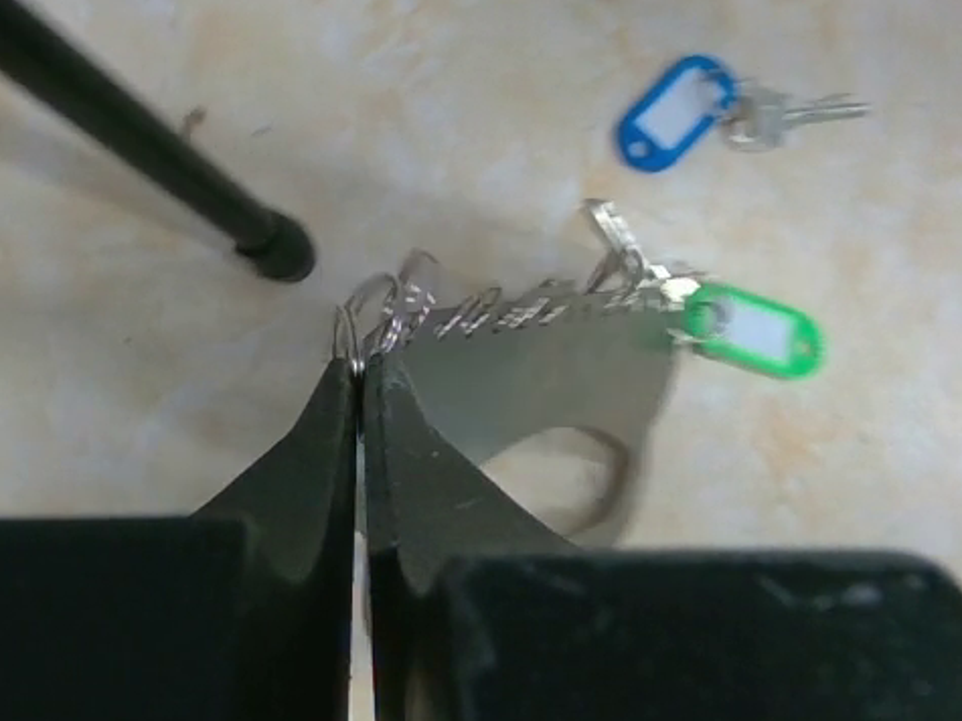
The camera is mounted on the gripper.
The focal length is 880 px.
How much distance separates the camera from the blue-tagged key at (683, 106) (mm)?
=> about 286 mm
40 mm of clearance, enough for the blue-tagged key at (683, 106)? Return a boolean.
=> true
